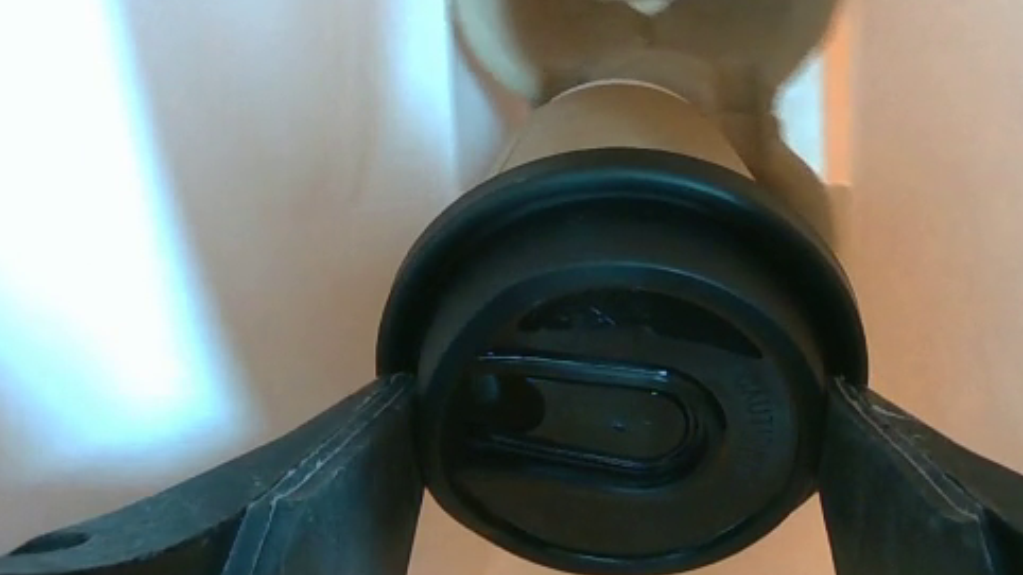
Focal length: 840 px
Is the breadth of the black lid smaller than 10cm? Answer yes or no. yes
